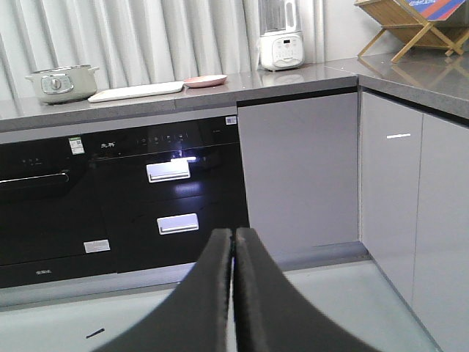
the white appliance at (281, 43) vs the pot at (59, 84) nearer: pot
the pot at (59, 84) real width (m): 0.13
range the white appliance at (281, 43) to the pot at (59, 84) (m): 0.98
